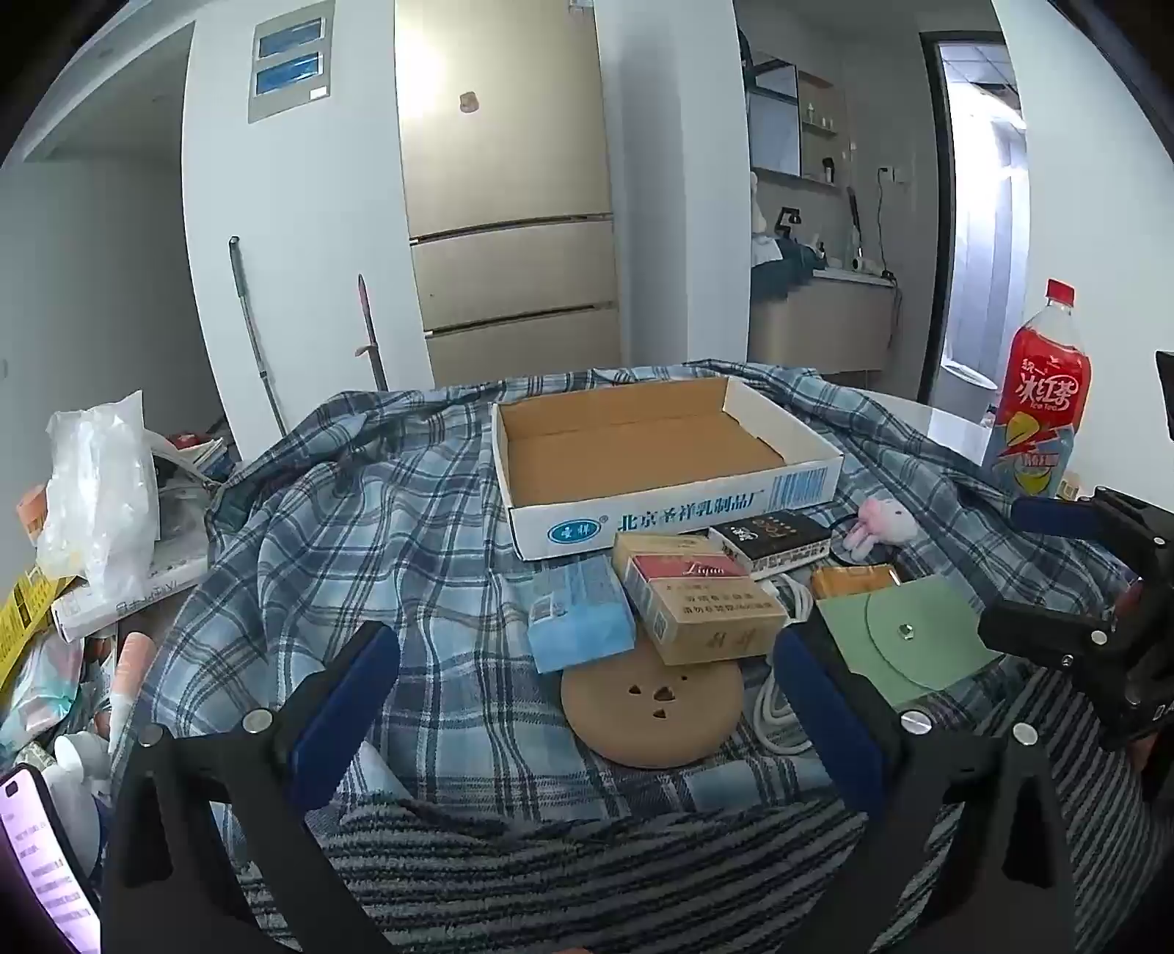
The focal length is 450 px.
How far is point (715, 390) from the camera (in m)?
0.440
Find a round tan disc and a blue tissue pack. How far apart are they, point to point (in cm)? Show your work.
Round tan disc: pixel (637, 710), depth ≈ 17.0 cm
Blue tissue pack: pixel (580, 614), depth ≈ 17.6 cm
Gap across the image ≈ 4.7 cm
Depth gap = 17.6 - 17.0 = 0.6 cm
Distance = √(gap across the image² + depth gap²) = √(4.7² + 0.6²) = 4.7 cm
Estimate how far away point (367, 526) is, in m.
0.319
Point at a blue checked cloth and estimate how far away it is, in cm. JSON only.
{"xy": [373, 514], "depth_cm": 32.6}
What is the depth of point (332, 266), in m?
1.249
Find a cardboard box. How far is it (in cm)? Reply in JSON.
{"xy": [654, 455], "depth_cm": 38.2}
